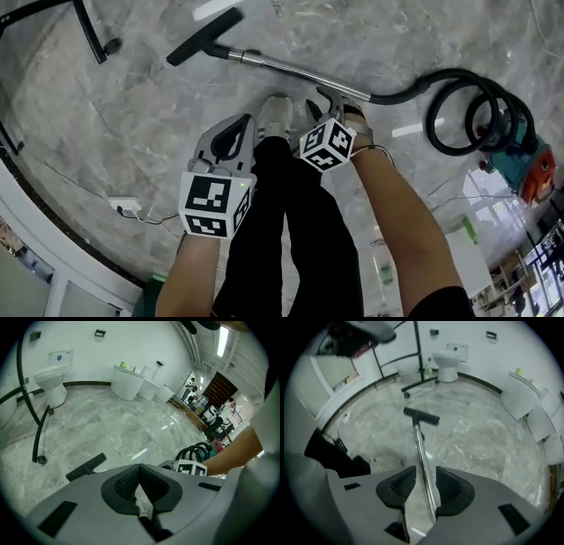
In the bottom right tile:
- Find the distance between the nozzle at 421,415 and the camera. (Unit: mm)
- 408 millimetres
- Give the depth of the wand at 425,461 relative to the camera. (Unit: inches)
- 11.1 inches
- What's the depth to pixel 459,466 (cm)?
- 26.7 centimetres
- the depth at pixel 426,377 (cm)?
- 113.2 centimetres
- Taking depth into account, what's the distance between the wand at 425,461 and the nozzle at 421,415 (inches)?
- 10.5 inches
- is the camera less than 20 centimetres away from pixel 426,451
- No
